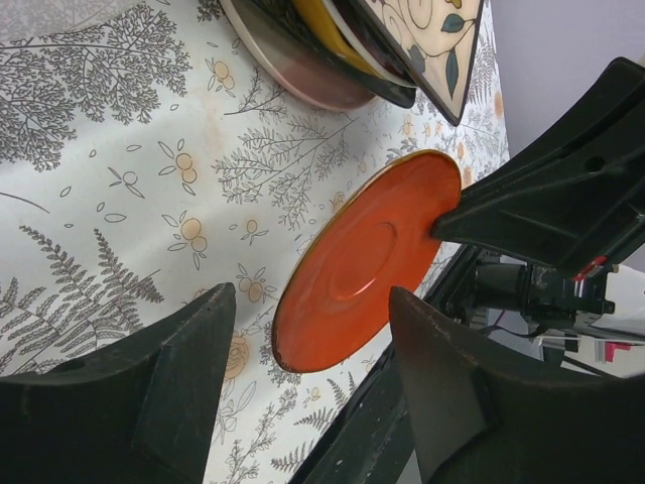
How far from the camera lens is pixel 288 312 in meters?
0.149

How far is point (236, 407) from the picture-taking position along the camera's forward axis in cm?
24.5

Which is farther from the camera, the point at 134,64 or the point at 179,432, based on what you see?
the point at 134,64

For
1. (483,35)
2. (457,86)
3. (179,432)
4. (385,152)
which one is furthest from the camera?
(483,35)

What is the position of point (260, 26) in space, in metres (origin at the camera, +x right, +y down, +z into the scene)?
(-0.031, -0.127, 0.228)

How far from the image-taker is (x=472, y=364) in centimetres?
7.5

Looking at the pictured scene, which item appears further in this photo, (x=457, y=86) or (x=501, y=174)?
(x=457, y=86)

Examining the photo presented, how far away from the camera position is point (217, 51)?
0.226m

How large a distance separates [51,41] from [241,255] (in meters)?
0.138

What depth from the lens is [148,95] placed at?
197 mm

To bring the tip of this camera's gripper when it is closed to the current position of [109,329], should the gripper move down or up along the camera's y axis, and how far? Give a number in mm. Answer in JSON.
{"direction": "down", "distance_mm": 22}

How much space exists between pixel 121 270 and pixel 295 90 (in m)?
0.154

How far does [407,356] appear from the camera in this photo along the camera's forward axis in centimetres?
11.7

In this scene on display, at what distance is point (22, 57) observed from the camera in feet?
0.519

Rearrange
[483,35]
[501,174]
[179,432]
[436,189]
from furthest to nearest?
1. [483,35]
2. [501,174]
3. [436,189]
4. [179,432]

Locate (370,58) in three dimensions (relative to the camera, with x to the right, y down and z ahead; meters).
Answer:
(0.032, -0.108, 0.228)

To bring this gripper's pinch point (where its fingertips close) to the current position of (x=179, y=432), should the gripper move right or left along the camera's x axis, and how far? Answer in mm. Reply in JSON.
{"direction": "left", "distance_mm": 29}

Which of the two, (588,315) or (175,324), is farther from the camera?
(588,315)

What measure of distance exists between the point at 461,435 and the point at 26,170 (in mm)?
182

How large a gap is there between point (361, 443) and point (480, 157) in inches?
15.96

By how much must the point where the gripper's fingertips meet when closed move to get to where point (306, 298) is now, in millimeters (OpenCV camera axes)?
(-2, 3, 10)

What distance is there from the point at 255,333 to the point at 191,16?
0.617 ft

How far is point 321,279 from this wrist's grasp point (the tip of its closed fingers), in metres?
0.017

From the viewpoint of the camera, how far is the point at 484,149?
56.0 centimetres

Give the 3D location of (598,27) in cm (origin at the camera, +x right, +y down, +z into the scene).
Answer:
(39.5, -30.3, 54.4)

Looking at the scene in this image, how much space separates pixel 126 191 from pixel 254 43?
113 millimetres

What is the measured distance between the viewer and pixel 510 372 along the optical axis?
0.069 meters
